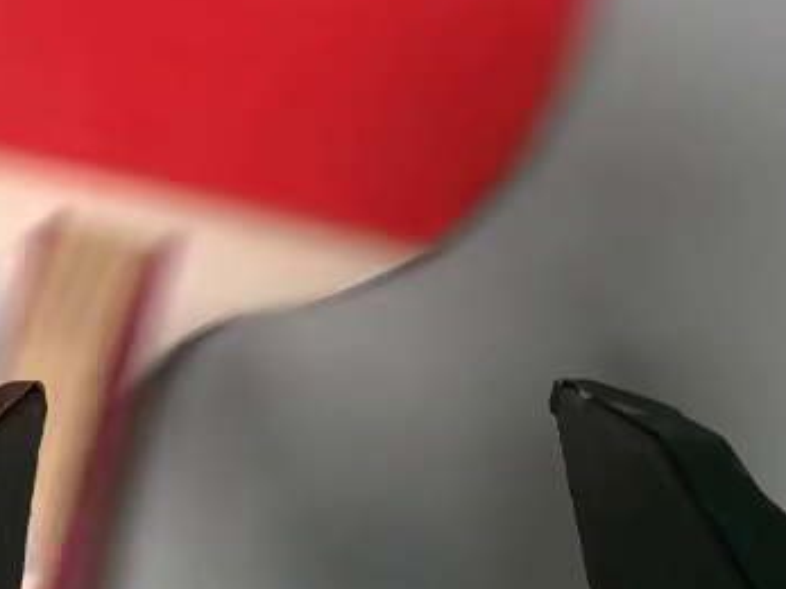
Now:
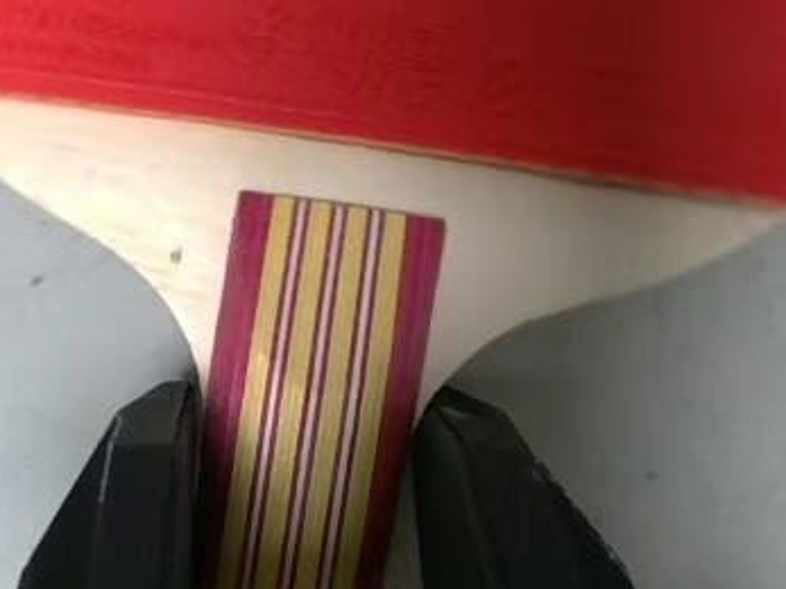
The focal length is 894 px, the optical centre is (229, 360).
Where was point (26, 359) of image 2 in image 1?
out of view
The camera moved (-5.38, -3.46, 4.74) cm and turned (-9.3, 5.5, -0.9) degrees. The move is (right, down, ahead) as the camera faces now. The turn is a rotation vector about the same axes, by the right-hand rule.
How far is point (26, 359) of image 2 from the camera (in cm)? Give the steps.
In image 1: out of view, so can't triangulate
Depth by eye ≈ 12.6 cm
